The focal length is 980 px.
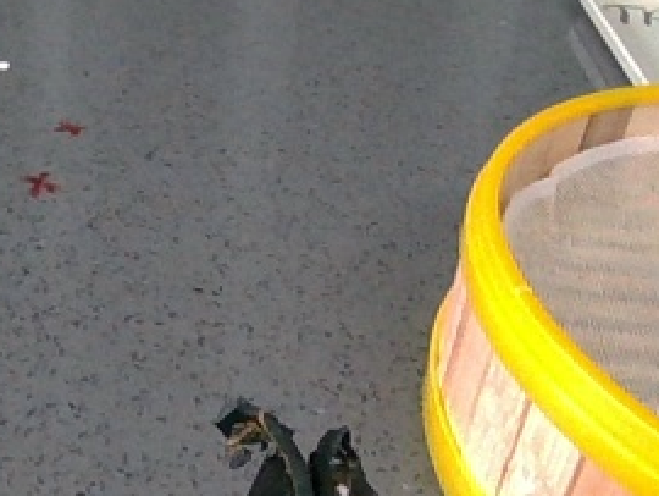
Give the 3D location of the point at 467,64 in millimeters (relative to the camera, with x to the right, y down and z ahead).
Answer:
(71, -96, 529)

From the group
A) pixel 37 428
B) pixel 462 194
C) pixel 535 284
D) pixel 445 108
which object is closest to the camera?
pixel 37 428

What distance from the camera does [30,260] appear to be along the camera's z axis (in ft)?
1.062

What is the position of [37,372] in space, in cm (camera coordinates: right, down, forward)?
(-8.5, 3.6, 27.6)

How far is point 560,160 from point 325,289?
8.5 cm

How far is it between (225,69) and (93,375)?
9.56 inches

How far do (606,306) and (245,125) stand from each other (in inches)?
7.76

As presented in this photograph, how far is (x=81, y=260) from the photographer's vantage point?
1.075 feet

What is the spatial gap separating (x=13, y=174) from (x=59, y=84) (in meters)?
0.090

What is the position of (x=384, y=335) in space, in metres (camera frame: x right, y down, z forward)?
(0.017, 0.028, 0.314)

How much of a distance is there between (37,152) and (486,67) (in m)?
0.250

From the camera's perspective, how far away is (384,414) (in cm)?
28.3

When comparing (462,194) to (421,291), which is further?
(462,194)

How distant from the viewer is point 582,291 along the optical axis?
0.957 feet

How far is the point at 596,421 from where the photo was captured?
7.84 inches

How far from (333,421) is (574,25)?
406 mm

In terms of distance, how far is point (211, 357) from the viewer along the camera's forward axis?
294 mm

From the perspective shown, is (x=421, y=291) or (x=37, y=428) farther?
(x=421, y=291)

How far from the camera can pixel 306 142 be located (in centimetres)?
42.5

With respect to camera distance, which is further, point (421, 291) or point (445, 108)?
point (445, 108)

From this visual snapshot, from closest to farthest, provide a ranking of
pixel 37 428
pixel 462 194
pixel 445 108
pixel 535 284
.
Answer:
pixel 37 428, pixel 535 284, pixel 462 194, pixel 445 108

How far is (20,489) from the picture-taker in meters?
0.238

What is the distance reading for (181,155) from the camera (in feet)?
1.315
